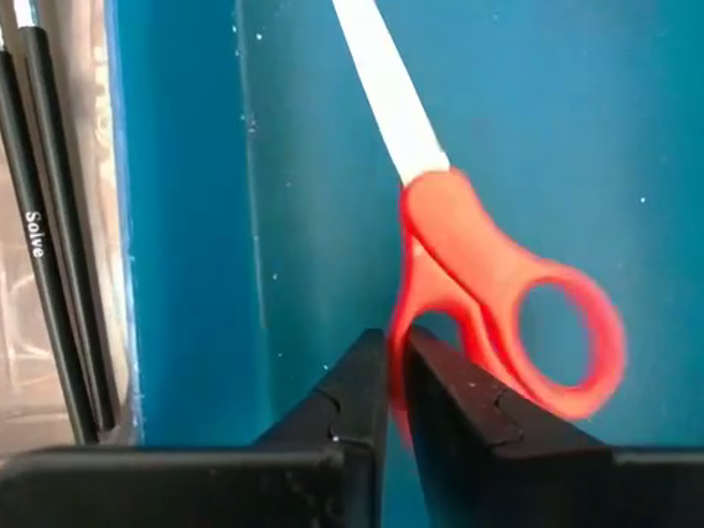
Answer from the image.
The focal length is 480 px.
The camera depth at the spot at pixel (261, 104) is 134 millimeters.
The camera depth at the spot at pixel (643, 280) is 138 millimeters.
Given the spot at pixel (577, 173) and the spot at pixel (490, 465), the farther one from the lens is the spot at pixel (577, 173).
The distance from the camera to the spot at pixel (264, 283) comes out to 133 millimeters.
A string stretched from the spot at pixel (264, 283) to the spot at pixel (490, 465) would measure 89 millimeters.
In this image, the depth of the spot at pixel (503, 298) is roughly 107 millimeters.
By my estimate, the spot at pixel (280, 182) is 134 millimeters from the camera.
As the crow flies, the spot at pixel (643, 280) to the spot at pixel (503, 298) is 60 millimeters.
